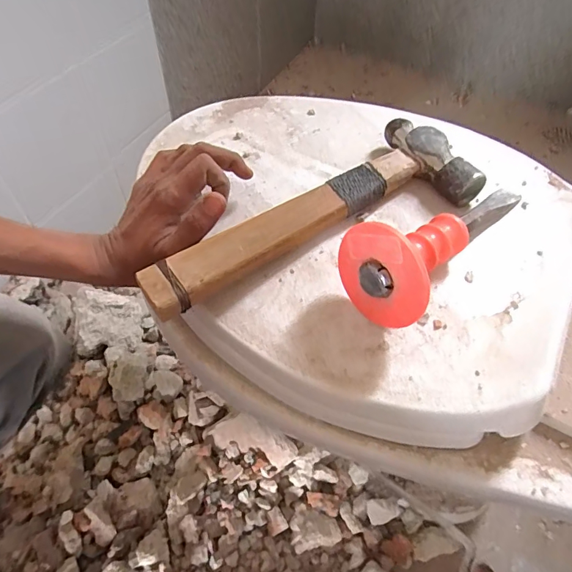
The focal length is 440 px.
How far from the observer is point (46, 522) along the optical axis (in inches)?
22.41

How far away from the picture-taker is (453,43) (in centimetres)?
136.2

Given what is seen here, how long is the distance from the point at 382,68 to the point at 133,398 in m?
1.189

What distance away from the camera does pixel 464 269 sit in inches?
13.97

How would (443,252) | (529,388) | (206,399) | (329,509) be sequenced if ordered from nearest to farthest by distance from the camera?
(529,388) < (443,252) < (329,509) < (206,399)

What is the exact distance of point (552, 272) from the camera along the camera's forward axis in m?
0.352

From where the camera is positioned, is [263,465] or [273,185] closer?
[273,185]

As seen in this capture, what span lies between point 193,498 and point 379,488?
0.261 metres

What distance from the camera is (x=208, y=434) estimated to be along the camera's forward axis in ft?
2.037

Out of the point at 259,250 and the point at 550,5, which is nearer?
the point at 259,250

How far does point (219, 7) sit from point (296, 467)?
0.988 metres

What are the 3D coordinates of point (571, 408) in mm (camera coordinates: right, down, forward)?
(216, 93, 332)

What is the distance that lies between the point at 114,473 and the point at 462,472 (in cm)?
50.5

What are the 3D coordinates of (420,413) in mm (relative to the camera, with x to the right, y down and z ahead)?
(91, 87, 298)

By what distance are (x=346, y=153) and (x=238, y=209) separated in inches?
4.88

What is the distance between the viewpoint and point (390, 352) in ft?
1.044

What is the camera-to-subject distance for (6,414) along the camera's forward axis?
394 mm

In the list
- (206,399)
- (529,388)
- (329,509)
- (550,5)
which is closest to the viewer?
(529,388)

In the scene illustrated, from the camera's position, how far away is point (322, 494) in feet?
1.954

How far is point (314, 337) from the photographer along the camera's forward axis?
329 millimetres

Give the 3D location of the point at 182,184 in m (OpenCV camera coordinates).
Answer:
(-0.080, -0.078, 0.339)

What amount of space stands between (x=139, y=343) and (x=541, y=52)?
1.351 m
